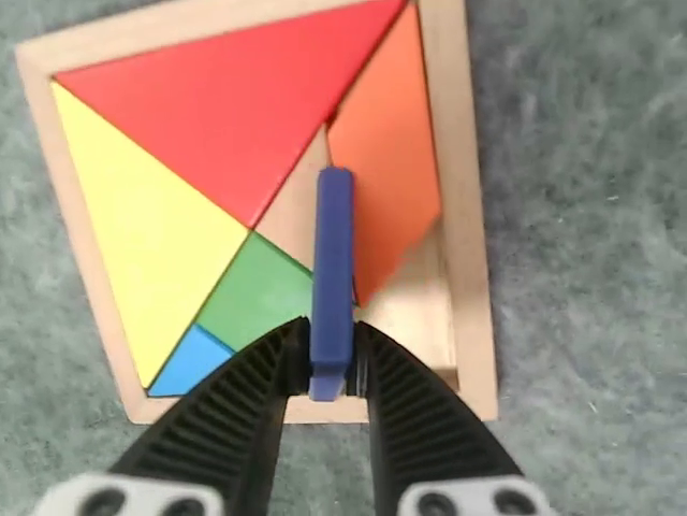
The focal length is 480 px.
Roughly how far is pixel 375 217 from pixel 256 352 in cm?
4.5

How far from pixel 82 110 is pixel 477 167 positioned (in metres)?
0.112

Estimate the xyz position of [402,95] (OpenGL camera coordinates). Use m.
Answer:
(0.011, 0.039, -0.115)

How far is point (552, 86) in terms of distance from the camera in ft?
0.374

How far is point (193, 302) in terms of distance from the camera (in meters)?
0.147

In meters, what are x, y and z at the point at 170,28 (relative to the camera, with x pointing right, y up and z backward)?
(-0.048, 0.060, -0.127)

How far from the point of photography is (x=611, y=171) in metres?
0.116

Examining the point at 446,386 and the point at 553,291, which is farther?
the point at 553,291

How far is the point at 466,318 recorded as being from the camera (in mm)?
125

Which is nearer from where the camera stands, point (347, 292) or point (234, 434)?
point (234, 434)

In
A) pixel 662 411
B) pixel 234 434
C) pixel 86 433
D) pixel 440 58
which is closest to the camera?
pixel 234 434

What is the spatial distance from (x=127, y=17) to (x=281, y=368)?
0.102m

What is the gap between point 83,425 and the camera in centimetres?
18.6

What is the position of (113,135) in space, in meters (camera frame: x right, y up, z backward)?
(-0.069, 0.035, -0.139)

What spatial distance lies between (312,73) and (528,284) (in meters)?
0.078

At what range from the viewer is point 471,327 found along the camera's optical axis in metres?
0.126

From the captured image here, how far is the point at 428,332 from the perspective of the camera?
138mm

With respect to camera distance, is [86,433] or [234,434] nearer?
[234,434]

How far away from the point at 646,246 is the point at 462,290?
46 mm

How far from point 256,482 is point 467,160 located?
0.081 meters

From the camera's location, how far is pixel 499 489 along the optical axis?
75 millimetres

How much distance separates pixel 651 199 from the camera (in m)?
0.116

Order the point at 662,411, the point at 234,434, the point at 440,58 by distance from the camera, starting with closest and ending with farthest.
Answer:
the point at 234,434 < the point at 440,58 < the point at 662,411
